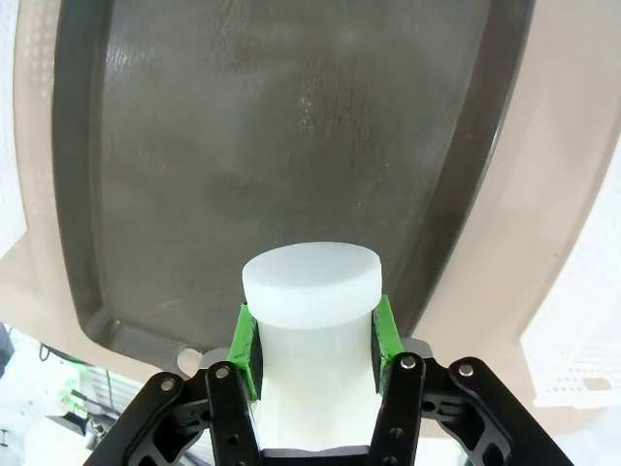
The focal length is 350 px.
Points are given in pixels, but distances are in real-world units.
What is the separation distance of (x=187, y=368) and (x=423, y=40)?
12.95 inches

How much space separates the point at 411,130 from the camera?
0.206 m

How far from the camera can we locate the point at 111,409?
0.626 metres

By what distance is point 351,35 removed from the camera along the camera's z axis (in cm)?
18.0

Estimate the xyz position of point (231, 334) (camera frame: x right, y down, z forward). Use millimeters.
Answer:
(-71, 82, 300)

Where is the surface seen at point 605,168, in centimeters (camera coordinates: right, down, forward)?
(23.1, -5.7, 20.4)

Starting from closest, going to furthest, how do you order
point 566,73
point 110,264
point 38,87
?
point 566,73
point 38,87
point 110,264

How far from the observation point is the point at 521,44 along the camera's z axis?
0.152 metres

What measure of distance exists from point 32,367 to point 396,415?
28.16 inches

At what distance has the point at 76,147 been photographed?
0.208 metres

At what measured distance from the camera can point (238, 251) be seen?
0.257m

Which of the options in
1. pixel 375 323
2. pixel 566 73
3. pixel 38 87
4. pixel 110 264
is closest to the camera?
pixel 375 323

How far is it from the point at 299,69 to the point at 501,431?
201 millimetres

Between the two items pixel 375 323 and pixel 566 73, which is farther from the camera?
pixel 566 73

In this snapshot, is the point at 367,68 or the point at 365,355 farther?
the point at 367,68

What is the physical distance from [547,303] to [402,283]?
14.9 centimetres

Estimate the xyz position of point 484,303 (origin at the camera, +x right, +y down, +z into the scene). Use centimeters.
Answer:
(14.7, 5.3, 27.3)

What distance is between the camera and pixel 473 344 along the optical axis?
11.70 inches

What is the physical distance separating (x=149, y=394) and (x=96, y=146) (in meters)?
0.203

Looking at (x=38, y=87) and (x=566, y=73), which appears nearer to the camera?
(x=566, y=73)

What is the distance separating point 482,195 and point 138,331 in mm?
323

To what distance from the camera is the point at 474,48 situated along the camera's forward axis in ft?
0.578

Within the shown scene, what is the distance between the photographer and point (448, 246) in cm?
21.9
